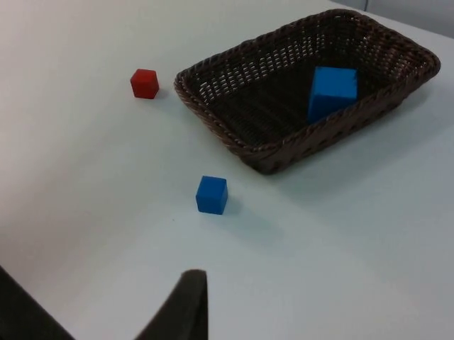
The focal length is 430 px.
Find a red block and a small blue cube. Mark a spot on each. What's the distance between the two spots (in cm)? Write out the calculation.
Red block: at (144, 81), depth: about 60.3 cm
Small blue cube: at (335, 85), depth: about 51.4 cm
Gap in the image plane: about 24.4 cm
Depth gap = 60.3 - 51.4 = 8.9 cm
Straight-line distance = sqrt(gap in the image plane^2 + depth gap^2) = sqrt(24.4^2 + 8.9^2) = 26.0 cm
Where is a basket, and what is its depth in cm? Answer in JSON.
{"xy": [248, 91], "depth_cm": 59.8}
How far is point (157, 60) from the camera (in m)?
0.683
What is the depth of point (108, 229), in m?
0.478
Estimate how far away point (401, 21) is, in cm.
74.5
